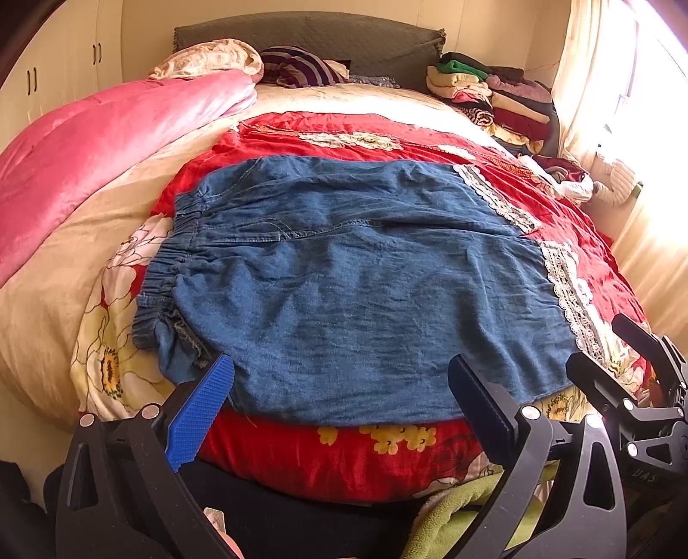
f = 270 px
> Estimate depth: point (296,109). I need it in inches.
28.5 inches
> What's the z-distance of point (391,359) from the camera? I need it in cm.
18.7 centimetres
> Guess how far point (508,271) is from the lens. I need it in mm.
253 millimetres
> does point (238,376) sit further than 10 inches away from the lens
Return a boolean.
false
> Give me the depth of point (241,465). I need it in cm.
15.4 centimetres
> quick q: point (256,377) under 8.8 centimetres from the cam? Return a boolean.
false
